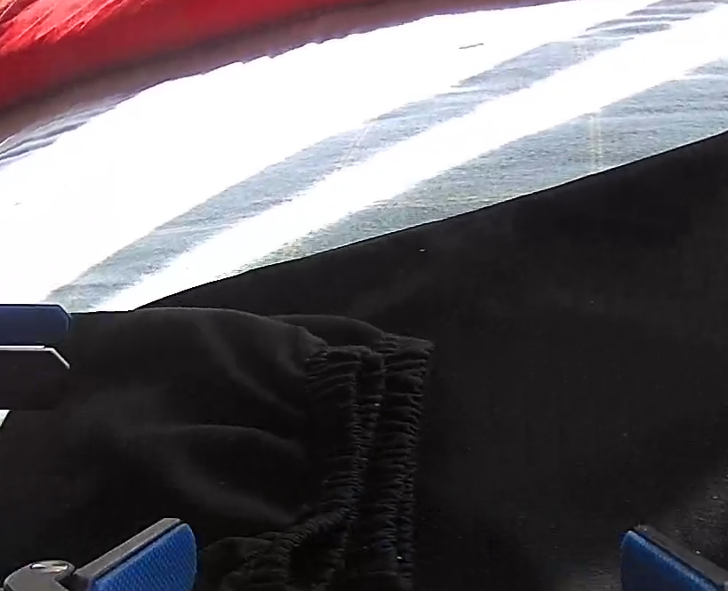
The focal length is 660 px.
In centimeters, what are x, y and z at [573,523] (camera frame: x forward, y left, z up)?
(20.0, -6.9, -7.4)

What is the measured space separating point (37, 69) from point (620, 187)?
0.92 meters

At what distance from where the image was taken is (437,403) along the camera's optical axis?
25.4 cm

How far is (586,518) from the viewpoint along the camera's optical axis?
20.0cm

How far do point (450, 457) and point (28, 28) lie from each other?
1034mm

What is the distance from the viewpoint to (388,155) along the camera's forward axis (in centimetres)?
43.4

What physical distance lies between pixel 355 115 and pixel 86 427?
0.31 meters

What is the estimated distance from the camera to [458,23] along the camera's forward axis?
0.61 meters

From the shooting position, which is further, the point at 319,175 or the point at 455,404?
the point at 319,175

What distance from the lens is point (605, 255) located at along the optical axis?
28.7cm

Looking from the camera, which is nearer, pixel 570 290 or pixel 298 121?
pixel 570 290

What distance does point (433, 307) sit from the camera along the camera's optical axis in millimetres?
295

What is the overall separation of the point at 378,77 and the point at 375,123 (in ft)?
0.32

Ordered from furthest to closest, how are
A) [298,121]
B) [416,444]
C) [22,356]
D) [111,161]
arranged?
[111,161]
[298,121]
[416,444]
[22,356]

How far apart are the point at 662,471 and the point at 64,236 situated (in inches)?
18.69

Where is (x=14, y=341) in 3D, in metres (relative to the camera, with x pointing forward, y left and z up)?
(0.269, 0.158, -0.017)

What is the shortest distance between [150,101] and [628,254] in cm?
59.8

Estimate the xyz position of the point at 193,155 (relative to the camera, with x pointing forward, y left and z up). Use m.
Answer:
(0.543, 0.145, 0.120)

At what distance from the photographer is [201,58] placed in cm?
78.7

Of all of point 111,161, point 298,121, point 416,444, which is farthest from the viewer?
point 111,161

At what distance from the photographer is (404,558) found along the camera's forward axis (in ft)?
0.68

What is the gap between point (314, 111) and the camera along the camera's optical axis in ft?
1.75
